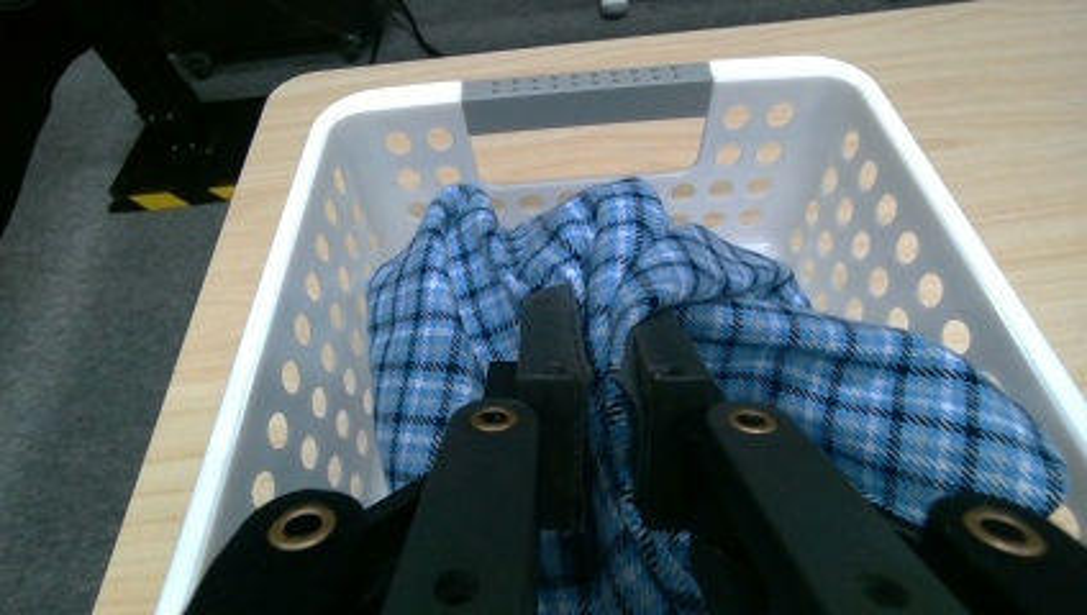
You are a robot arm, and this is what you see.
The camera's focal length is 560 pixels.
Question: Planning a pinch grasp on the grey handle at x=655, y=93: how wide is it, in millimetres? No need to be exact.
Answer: 16 mm

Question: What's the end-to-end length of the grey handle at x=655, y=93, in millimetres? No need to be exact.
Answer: 79 mm

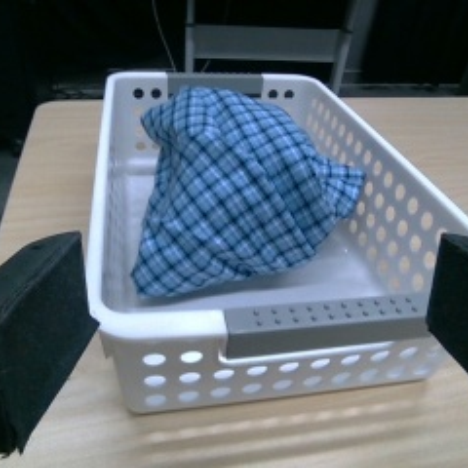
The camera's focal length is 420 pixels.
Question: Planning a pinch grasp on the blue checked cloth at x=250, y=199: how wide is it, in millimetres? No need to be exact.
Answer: 127 mm

